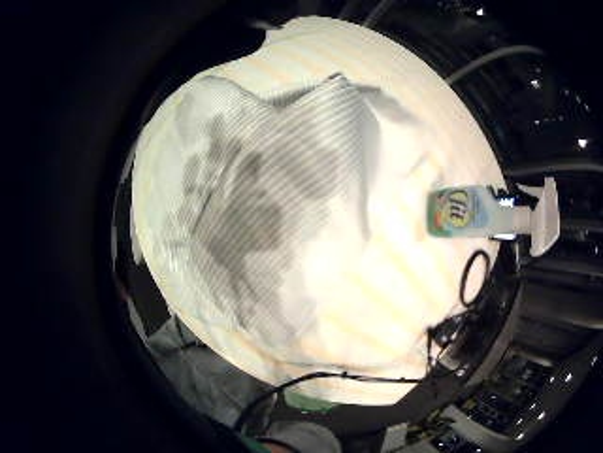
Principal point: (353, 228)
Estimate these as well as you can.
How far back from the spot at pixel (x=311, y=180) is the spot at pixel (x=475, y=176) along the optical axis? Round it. It's 12 centimeters farther away.
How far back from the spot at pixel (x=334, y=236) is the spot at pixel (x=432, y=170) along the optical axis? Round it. It's 5 centimeters farther away.
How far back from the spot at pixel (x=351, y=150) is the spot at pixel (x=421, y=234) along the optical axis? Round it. It's 5 centimeters farther away.
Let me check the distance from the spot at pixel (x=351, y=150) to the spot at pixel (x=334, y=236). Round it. Somewhere around 12 centimeters.
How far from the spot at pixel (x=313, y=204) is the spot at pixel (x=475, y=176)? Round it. ~40 centimeters
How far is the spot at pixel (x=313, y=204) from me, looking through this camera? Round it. That's 19 centimeters.
